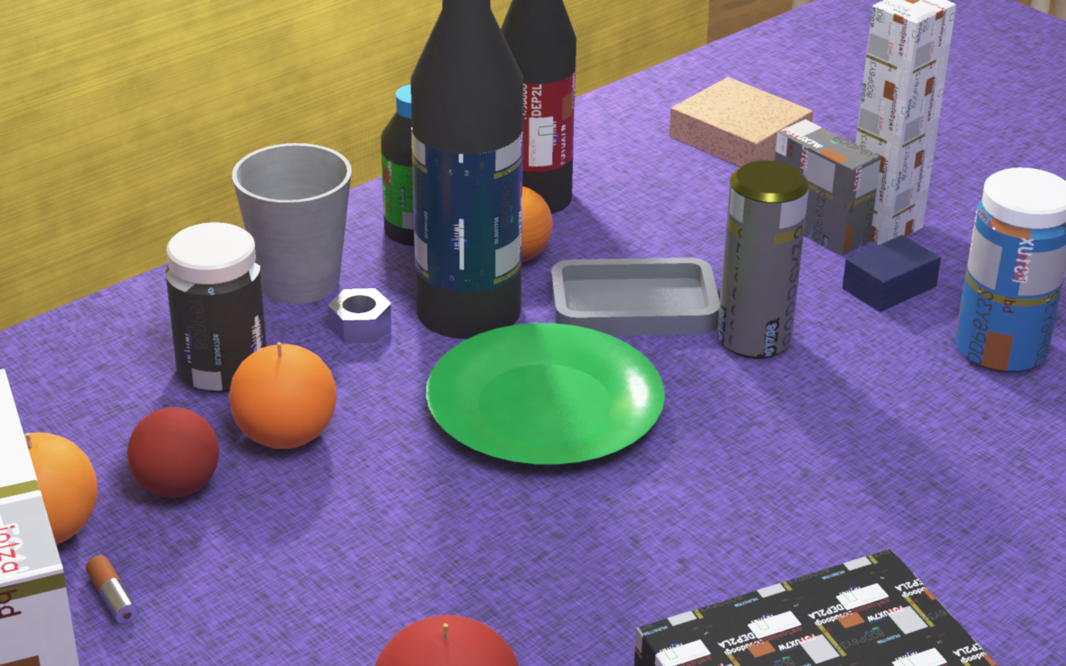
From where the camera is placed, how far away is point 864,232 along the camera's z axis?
1464 mm

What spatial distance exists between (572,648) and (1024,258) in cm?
41.9

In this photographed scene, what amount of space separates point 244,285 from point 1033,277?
52.6 cm

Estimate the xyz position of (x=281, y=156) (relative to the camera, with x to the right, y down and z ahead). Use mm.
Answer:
(-184, -129, 1402)

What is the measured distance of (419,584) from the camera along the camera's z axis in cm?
114.8

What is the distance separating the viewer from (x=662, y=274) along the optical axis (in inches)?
56.00

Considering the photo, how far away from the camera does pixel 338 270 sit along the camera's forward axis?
140.4 cm

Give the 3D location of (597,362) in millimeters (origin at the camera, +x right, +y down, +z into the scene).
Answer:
(45, 20, 1324)

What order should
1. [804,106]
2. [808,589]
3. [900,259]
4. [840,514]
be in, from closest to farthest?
[808,589], [840,514], [900,259], [804,106]

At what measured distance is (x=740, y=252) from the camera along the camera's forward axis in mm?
1299

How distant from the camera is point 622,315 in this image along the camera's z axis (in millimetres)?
1360

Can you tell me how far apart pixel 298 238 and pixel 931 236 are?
49.2 cm

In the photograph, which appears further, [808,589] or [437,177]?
[437,177]

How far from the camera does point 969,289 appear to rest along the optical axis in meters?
1.319

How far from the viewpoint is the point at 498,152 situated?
50.52 inches

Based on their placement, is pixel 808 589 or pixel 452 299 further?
pixel 452 299

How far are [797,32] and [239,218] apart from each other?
1.836ft
